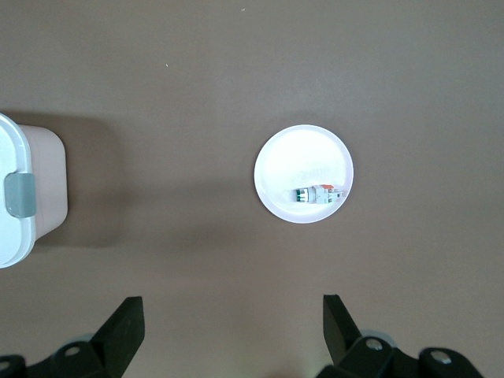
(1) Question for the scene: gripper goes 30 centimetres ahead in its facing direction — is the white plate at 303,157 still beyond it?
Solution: Yes.
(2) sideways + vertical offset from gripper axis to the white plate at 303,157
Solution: Right: 0.109 metres, then up: 0.074 metres.
